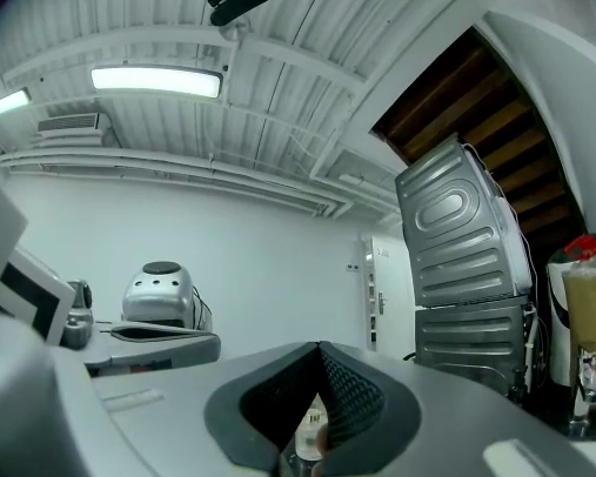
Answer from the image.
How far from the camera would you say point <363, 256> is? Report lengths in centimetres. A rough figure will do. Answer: 253
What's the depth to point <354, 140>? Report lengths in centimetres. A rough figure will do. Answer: 152
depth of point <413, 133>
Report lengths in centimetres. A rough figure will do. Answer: 134
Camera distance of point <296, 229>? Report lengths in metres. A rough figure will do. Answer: 2.34
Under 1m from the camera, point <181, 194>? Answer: Nope.
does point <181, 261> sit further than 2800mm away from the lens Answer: Nope.
